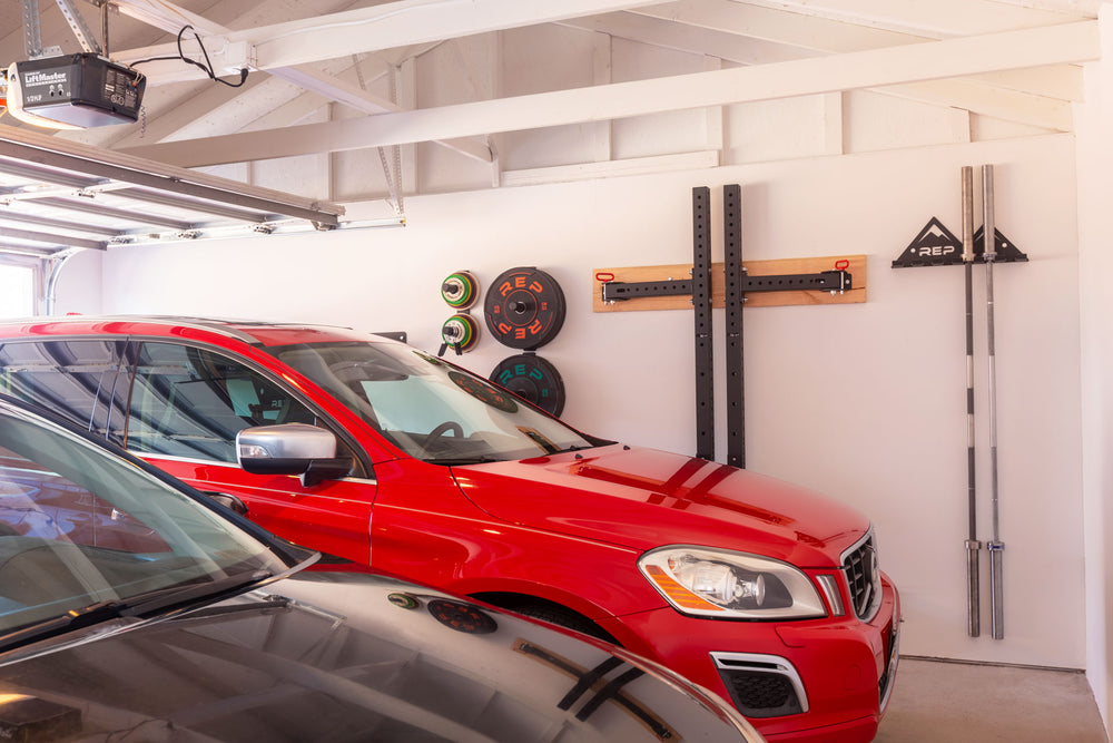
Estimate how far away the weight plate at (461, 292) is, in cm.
509.0
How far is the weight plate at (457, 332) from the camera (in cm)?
508.6
